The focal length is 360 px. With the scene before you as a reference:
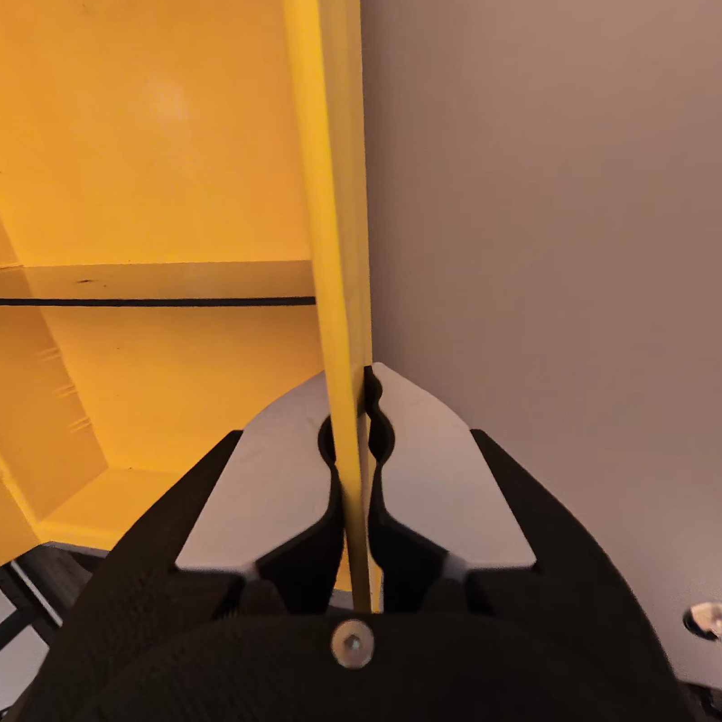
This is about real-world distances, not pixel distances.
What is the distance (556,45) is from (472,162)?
0.041m

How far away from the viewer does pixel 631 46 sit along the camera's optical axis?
12.9 centimetres

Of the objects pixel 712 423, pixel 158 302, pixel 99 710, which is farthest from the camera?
pixel 712 423

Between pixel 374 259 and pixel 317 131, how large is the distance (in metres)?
0.113

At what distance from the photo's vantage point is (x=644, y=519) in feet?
0.622

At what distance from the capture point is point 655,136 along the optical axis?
135mm

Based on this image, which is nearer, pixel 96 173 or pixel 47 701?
pixel 47 701

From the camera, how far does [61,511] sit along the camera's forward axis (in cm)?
20.4

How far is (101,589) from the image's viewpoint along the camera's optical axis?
5.7 centimetres

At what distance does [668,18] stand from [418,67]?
0.079 metres

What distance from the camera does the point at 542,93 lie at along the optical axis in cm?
14.1

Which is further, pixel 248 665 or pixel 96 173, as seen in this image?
pixel 96 173

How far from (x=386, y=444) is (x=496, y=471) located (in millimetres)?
27

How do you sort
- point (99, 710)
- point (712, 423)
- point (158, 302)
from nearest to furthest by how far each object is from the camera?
point (99, 710), point (158, 302), point (712, 423)

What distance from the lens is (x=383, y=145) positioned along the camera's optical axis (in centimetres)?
16.2

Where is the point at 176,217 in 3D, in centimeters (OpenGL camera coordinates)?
(-8.1, 6.2, -16.6)

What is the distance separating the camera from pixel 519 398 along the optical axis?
18.6 centimetres

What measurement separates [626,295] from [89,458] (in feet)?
0.984

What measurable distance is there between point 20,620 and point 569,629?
2168mm

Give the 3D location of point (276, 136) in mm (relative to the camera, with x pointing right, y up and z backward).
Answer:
(-32, 85, -147)

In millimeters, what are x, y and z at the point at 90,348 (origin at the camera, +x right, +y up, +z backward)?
(-148, 6, -200)

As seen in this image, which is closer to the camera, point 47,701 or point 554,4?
point 47,701

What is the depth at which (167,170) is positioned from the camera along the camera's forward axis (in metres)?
0.160
